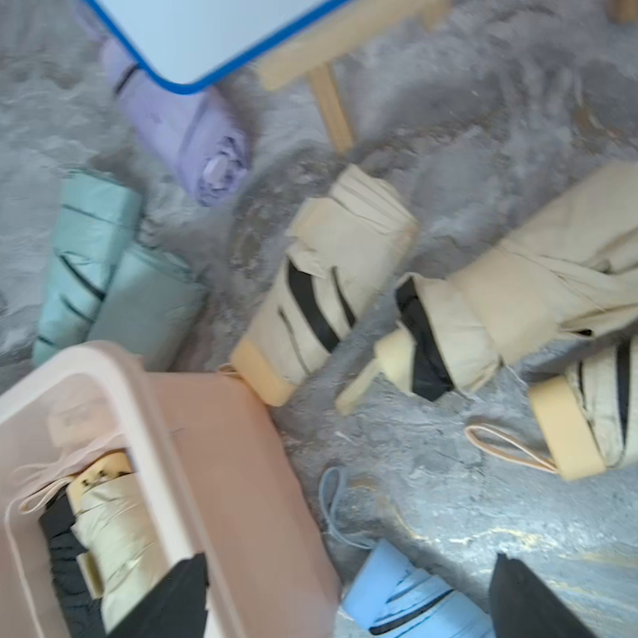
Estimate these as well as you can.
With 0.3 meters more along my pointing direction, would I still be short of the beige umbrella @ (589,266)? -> no
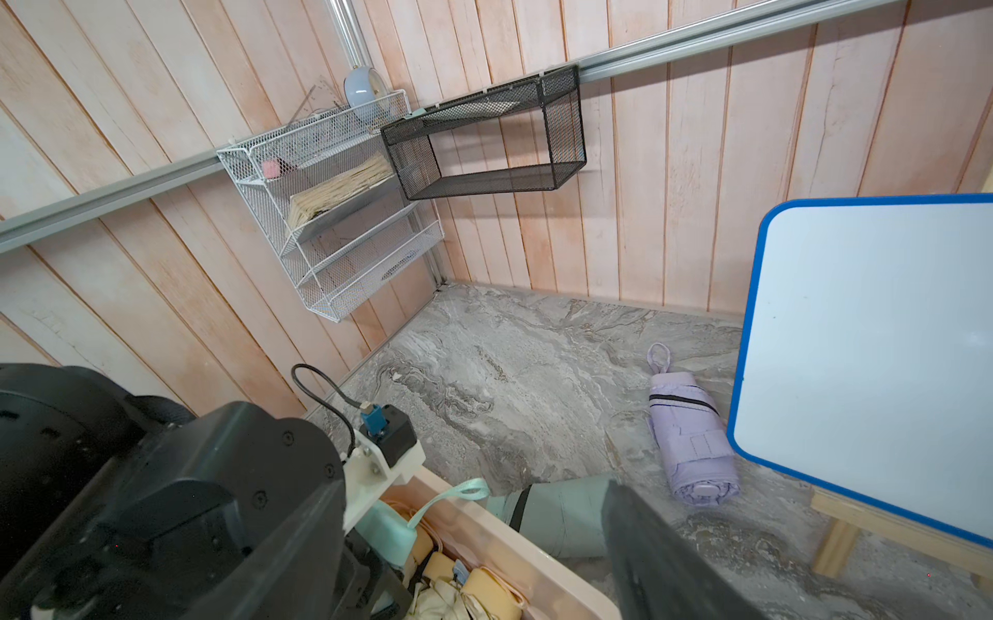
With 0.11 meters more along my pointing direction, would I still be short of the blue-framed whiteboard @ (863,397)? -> yes
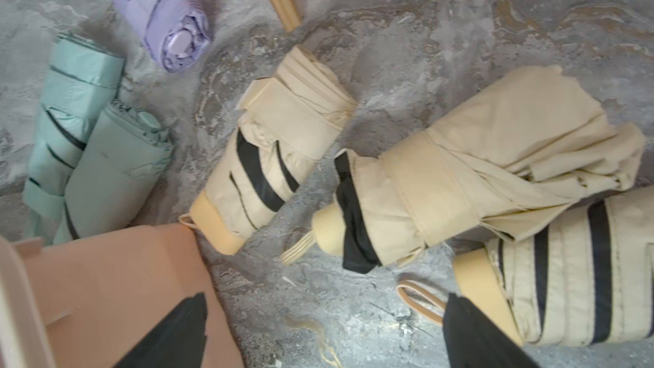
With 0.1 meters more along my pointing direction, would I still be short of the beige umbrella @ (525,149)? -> no
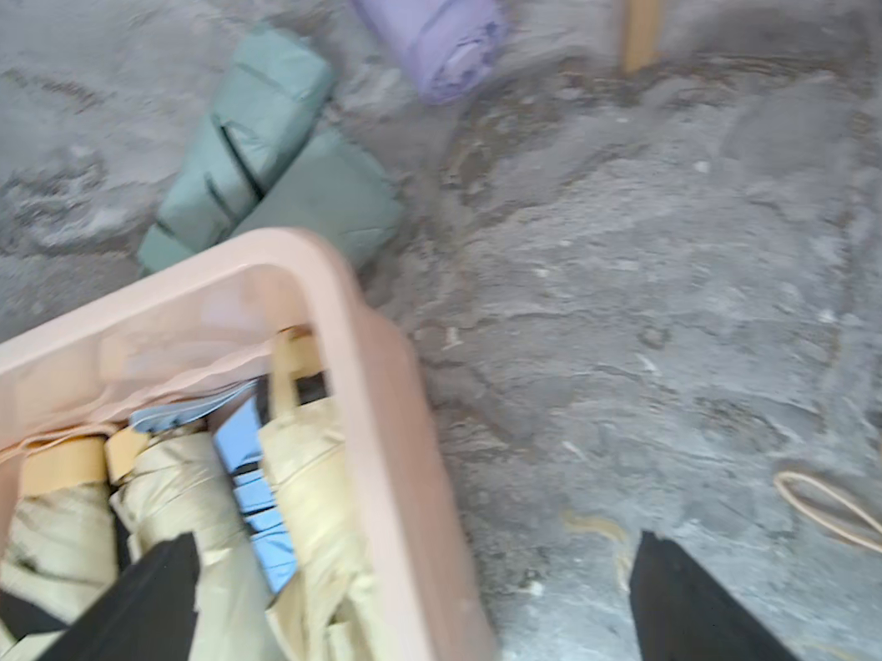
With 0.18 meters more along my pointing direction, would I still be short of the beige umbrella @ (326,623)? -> no
